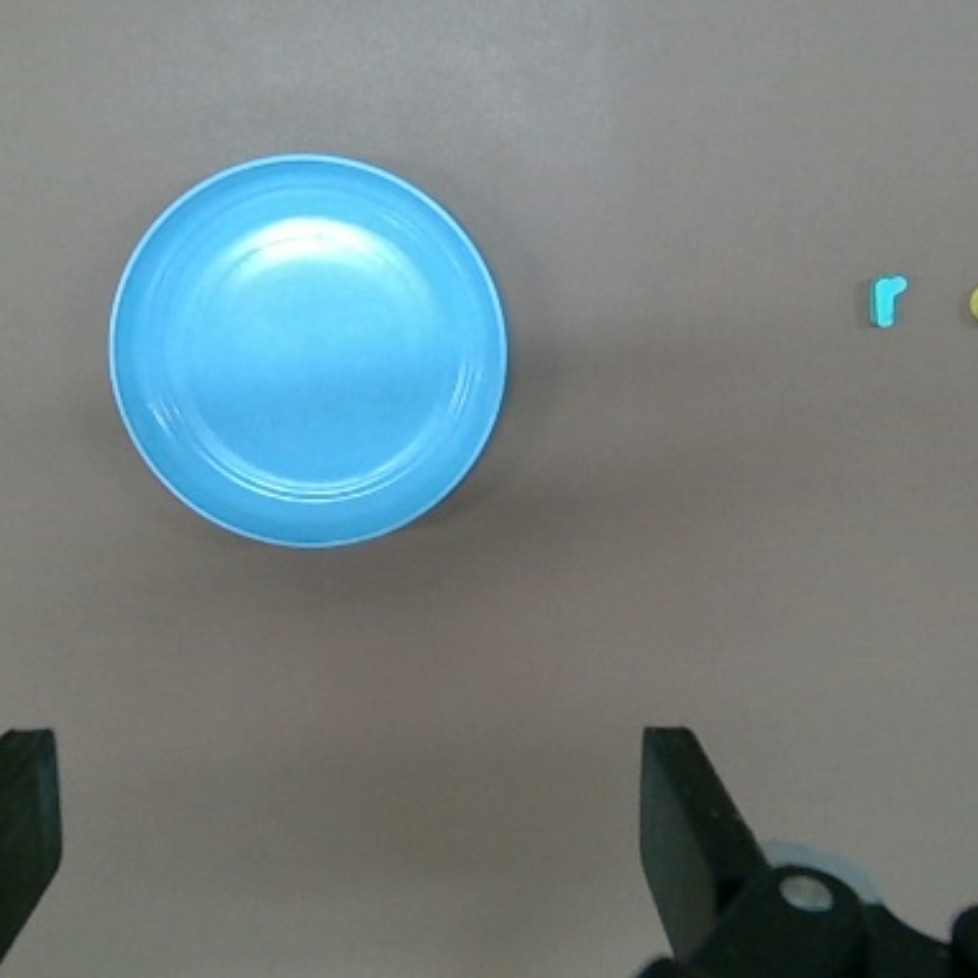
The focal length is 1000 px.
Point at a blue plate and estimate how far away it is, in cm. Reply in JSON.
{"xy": [308, 318], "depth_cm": 51.3}
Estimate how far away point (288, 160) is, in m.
0.488
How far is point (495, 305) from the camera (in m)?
0.494
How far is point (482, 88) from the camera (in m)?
0.499
